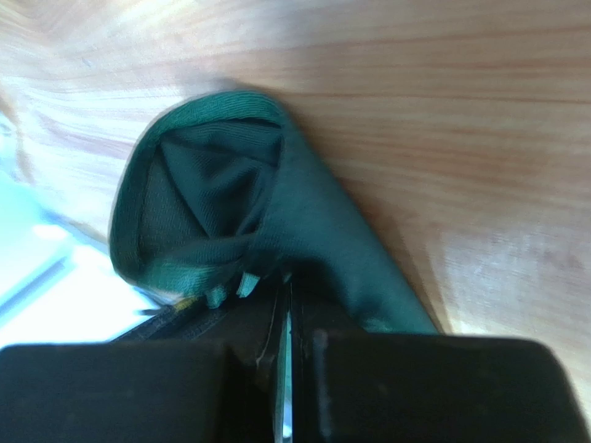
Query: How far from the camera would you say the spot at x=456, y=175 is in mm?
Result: 81
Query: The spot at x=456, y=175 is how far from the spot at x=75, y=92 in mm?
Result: 174
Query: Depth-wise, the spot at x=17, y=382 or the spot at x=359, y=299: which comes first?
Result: spot at x=17, y=382
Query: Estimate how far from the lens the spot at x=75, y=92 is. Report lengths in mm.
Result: 180
